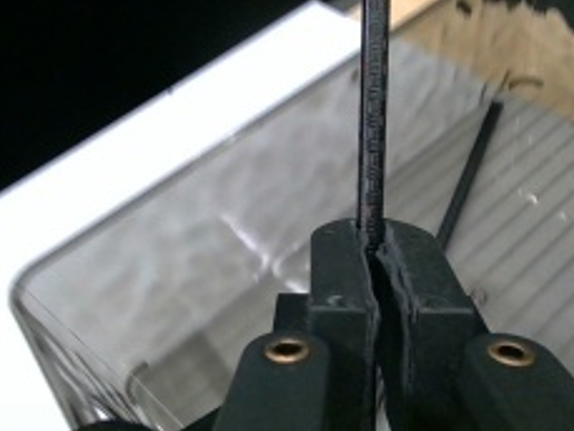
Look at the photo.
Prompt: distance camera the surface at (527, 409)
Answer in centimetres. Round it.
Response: Approx. 6 cm

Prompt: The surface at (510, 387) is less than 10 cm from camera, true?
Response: Yes

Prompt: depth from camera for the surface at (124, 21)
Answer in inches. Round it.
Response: Approx. 24 in

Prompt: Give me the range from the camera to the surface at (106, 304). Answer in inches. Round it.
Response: Approx. 8 in

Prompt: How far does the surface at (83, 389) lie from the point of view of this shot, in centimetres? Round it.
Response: Approx. 16 cm

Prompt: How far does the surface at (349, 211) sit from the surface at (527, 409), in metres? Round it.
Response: Approx. 0.20 m

